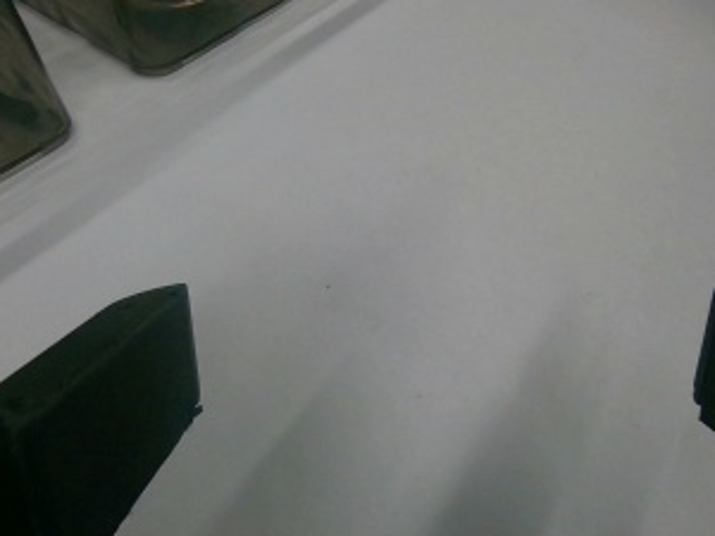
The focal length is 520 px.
the spot at pixel x=406, y=84 z distance from camera: 0.199 m
spatial distance the spot at pixel x=13, y=20 to the spot at pixel x=568, y=329: 0.172 m
distance from camera to the spot at pixel x=568, y=329: 0.143 m
